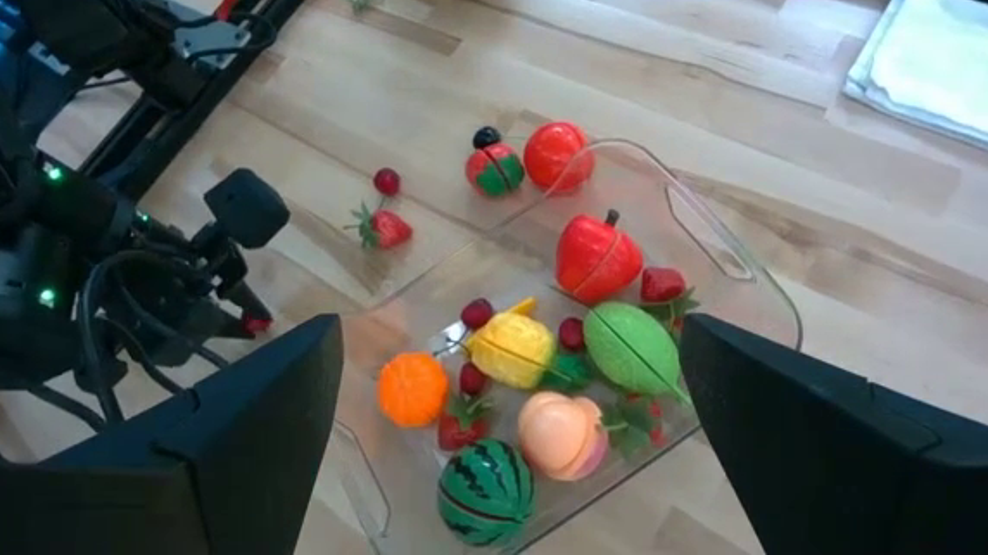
* **the red apple at (598, 258) sideways correction:** 7.3 cm to the right
* **tool tip to the red apple at (598, 258) along axis:** 25.6 cm
